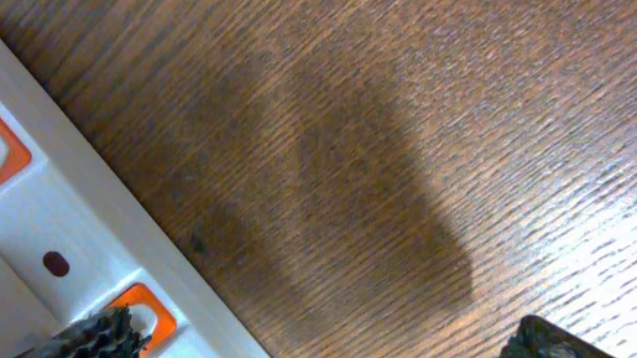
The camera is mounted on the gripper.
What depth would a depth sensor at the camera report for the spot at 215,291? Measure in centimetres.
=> 12.0cm.
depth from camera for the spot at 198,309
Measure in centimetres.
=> 10.6cm.
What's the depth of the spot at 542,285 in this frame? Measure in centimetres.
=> 10.5cm.
